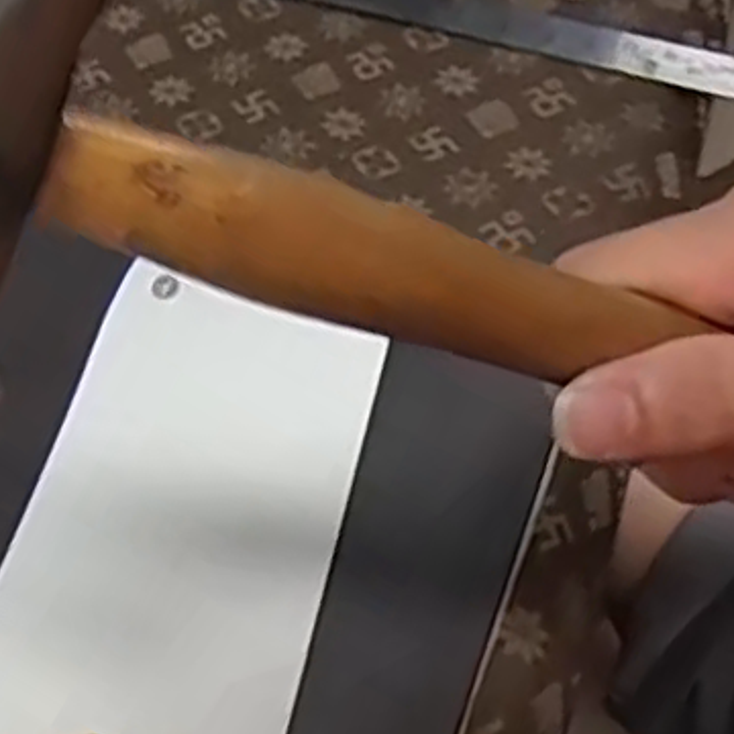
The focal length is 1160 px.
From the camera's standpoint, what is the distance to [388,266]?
0.21m

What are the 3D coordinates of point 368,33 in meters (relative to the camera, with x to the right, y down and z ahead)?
(0.000, -0.170, 0.610)

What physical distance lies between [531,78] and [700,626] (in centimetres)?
27.9

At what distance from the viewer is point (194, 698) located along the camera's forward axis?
1.279ft

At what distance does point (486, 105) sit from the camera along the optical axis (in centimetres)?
58.0

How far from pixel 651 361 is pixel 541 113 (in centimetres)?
35.9

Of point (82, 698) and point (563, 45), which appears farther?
point (563, 45)

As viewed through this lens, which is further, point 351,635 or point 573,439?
point 351,635

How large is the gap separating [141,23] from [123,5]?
0.01 metres

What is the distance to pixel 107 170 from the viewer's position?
0.19 metres

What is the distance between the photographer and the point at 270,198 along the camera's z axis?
20.2cm

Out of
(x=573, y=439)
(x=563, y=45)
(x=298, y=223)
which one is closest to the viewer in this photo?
(x=298, y=223)

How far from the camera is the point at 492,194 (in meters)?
0.55

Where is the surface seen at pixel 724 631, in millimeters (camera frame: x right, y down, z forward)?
(165, 122, 532)

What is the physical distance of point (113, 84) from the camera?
1.960 ft

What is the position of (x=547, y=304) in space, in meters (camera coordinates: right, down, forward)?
(0.036, -0.012, 0.233)

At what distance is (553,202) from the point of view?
541 millimetres

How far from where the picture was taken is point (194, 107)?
0.59 m

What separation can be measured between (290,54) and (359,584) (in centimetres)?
30.8

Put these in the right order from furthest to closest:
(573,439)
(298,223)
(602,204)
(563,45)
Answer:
(563,45) > (602,204) > (573,439) > (298,223)

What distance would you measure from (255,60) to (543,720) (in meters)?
0.36

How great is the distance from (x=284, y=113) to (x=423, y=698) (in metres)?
0.31

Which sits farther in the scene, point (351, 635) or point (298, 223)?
point (351, 635)
